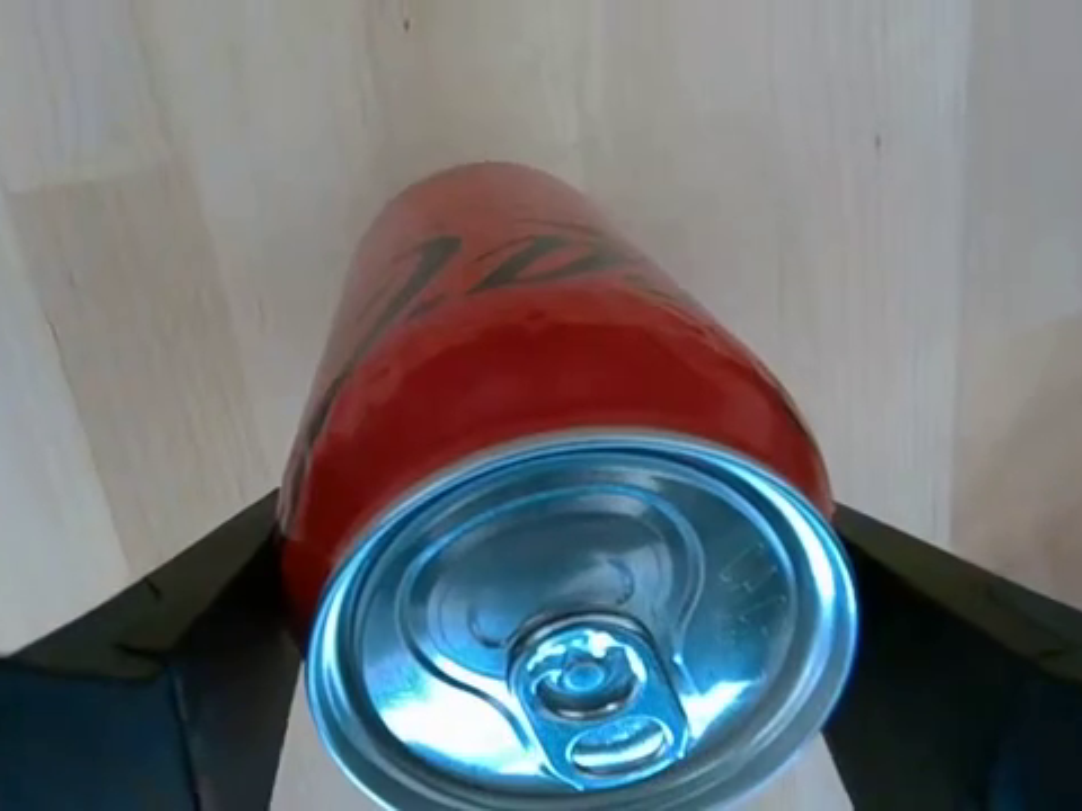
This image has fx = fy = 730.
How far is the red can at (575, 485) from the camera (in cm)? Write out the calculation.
Physical span ~ 5.8 cm
Edges: (285, 485), (828, 485)
Span in pixels = 828 - 285 = 543 px
Depth = focal length * physical span / span in pixels = 730 * 5.8 / 543 = 7.8 cm
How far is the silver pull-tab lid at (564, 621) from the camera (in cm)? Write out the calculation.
Physical span ~ 5.7 cm
Edges: (318, 621), (855, 621)
Span in pixels = 855 - 318 = 537 px
Depth = focal length * physical span / span in pixels = 730 * 5.7 / 537 = 7.7 cm
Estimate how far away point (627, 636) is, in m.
0.073
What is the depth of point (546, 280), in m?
0.081
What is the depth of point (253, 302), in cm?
18.5
